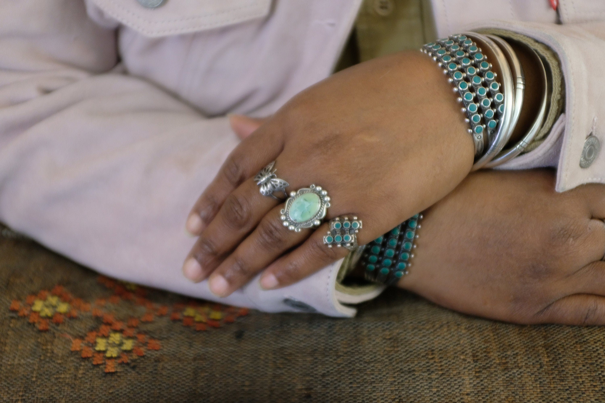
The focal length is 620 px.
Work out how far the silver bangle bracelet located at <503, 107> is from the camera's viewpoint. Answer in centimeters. About 30.7 centimeters.
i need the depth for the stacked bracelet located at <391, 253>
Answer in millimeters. Looks like 338 millimeters.
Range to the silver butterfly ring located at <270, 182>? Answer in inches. 12.3 inches from the camera.
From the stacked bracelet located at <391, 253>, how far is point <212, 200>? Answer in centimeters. My estimate is 10.2 centimeters.
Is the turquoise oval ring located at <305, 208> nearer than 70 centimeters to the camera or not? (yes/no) yes
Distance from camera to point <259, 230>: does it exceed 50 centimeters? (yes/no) no
